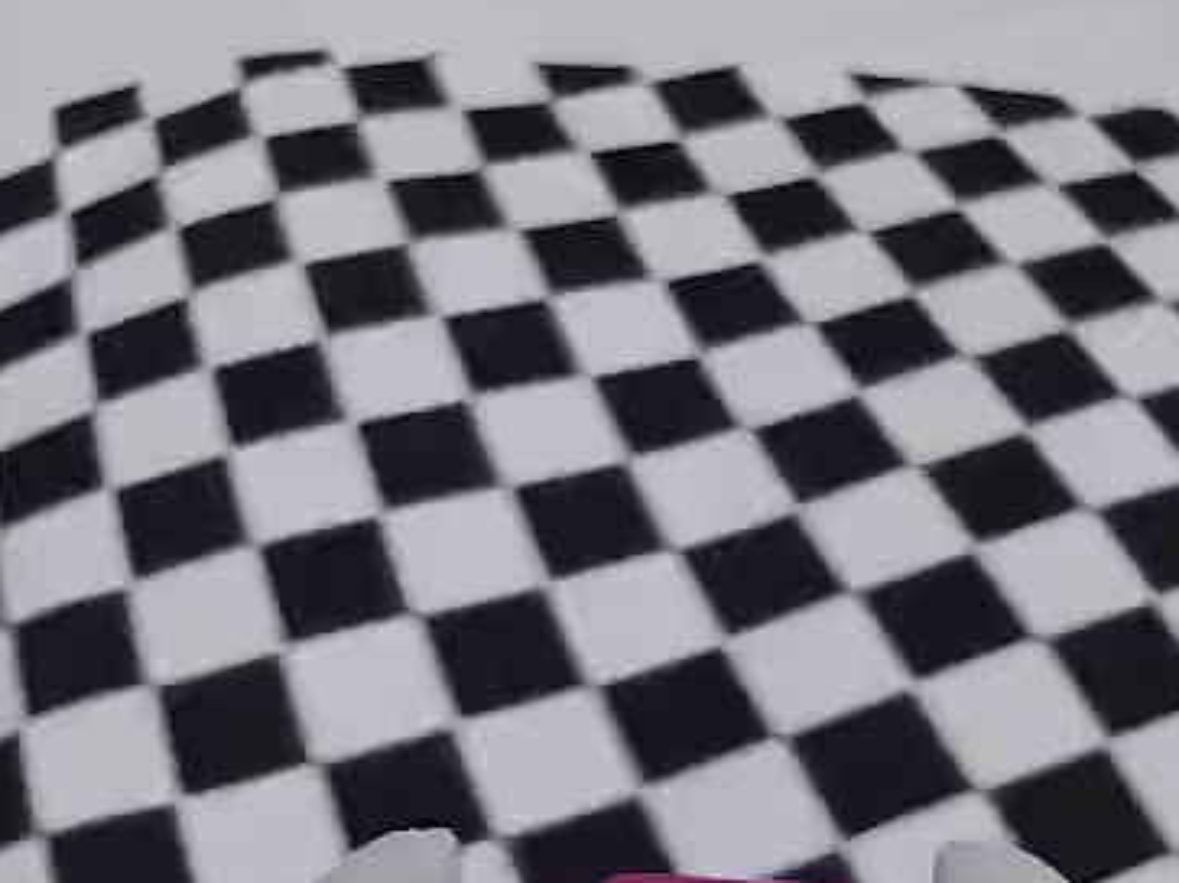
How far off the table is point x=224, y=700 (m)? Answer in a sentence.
Point x=224, y=700 is 0.000 meters above the table.
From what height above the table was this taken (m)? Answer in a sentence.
The lens's height over the table is 0.198 meters.
